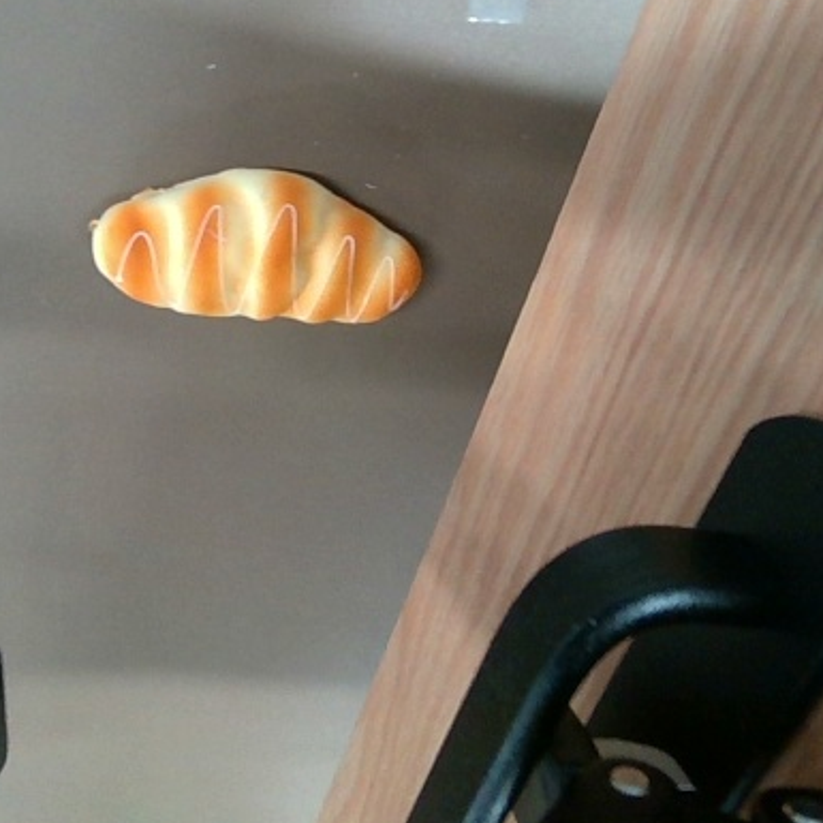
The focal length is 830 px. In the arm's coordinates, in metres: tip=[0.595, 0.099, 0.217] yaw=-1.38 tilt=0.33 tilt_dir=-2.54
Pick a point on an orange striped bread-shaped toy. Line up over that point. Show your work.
Orange striped bread-shaped toy: at (255, 246)
Where the gripper would land: (205, 280)
Error right in the picture ~ 0.021 m
Error up in the picture ~ 0.012 m
Picture right, in the arm's axes = (cos(yaw), sin(yaw)) = (cos(-1.38), sin(-1.38)) = (0.190, -0.982)
Picture up, in the arm's axes = (-sin(yaw), cos(yaw)) = (0.982, 0.190)
Move = error right * picture right + error up * picture up = 0.021 * (0.190, -0.982) + 0.012 * (0.982, 0.190) = (0.016, -0.018) m
New position = tip + move = (0.595, 0.099) + (0.016, -0.018) = (0.611, 0.081) m
Length of the move = sqrt(0.016**2 + (-0.018)**2) = 0.024 m
Lined up already (within 0.02 m)? 0.024 >= 0.02, so no
